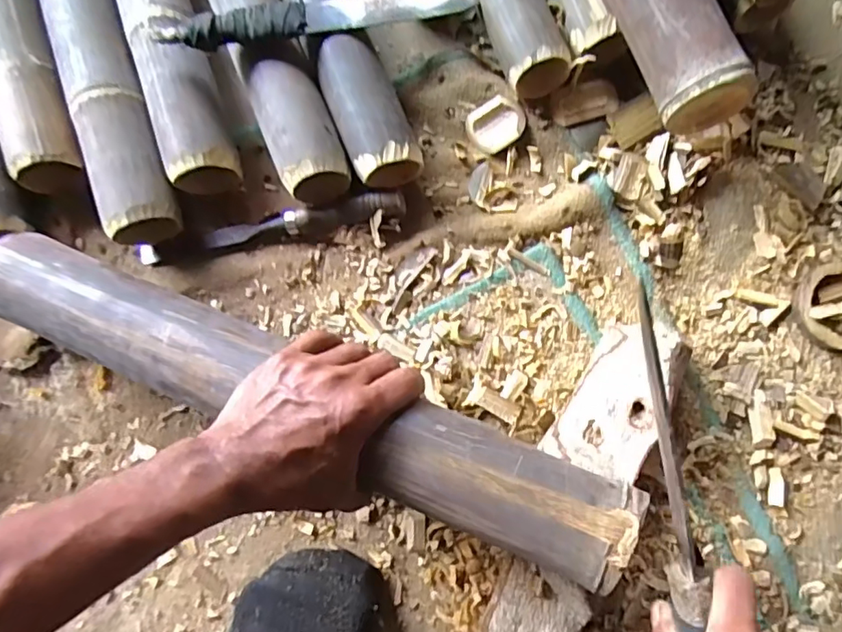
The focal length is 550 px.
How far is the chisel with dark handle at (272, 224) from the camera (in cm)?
50.4
